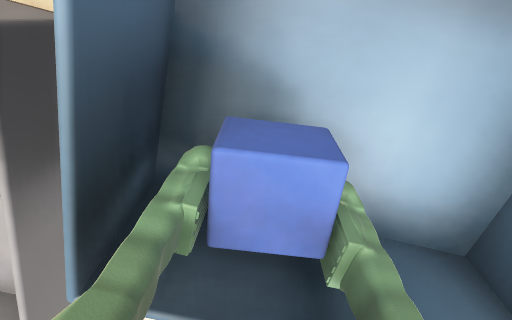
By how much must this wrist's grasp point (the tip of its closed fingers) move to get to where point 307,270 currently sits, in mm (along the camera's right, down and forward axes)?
(19, 37, 4)

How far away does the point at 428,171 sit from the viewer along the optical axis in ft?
0.521

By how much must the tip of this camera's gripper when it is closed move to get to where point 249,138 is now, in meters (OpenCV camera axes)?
(-0.007, -0.022, -0.033)

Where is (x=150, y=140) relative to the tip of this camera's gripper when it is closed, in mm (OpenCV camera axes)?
(-55, -24, 7)

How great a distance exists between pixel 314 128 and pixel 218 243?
0.191ft

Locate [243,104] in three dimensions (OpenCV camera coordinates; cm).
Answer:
(-0.6, -2.7, 14.7)

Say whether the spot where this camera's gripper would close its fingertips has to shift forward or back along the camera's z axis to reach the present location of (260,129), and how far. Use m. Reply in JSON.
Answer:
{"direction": "back", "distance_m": 0.023}

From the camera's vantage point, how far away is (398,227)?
0.176 m

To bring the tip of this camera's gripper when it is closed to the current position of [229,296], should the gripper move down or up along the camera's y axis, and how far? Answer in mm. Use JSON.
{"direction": "down", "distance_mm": 39}

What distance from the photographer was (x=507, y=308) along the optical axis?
15.0 centimetres

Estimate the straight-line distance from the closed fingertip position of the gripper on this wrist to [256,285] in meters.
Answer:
0.039

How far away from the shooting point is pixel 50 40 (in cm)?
12.3

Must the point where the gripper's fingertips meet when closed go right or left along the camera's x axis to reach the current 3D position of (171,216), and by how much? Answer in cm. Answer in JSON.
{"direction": "left", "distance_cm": 3.1}

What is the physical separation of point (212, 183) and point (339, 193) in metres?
0.041

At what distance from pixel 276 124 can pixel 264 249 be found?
0.159ft

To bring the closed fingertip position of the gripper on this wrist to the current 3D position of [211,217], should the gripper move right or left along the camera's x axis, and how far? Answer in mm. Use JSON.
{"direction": "left", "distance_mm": 20}

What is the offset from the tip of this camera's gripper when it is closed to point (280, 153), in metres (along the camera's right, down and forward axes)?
(0.003, -0.017, -0.041)

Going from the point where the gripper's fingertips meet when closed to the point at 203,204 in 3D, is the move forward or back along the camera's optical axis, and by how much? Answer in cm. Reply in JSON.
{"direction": "back", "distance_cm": 3.1}

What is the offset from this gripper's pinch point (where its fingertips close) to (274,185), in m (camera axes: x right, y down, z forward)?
(0.001, -0.006, -0.039)

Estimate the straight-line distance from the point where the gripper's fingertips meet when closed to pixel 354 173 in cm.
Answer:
5.5
